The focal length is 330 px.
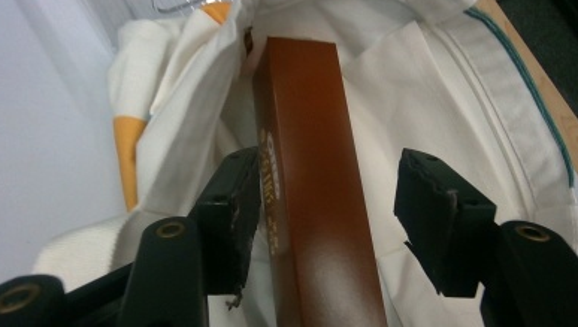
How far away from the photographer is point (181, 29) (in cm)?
20.4

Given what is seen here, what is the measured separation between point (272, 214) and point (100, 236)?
10.0 cm

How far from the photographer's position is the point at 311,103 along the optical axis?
0.192 meters

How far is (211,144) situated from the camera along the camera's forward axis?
161mm

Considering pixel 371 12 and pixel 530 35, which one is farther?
pixel 530 35

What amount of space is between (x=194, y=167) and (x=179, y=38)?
0.312 feet

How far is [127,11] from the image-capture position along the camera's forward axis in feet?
0.814

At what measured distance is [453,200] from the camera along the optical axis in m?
0.073

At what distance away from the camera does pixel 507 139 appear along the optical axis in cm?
20.6

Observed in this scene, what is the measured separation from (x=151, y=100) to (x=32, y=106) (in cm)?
9.2

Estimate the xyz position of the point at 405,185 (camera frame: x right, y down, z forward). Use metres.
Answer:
(0.034, 0.007, 0.094)

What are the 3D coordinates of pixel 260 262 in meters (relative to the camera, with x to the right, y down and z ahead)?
(-0.019, 0.067, 0.224)

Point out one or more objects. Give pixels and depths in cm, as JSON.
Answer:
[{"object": "long brown cardboard box", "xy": [309, 197], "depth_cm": 17.8}, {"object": "crumpled white cloth bag", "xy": [444, 78], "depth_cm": 20.9}]

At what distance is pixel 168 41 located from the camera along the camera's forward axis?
199mm

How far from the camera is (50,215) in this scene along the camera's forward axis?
207 millimetres

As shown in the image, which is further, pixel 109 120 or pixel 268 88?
pixel 109 120

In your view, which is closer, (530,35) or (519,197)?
(519,197)

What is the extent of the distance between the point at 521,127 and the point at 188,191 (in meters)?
0.206
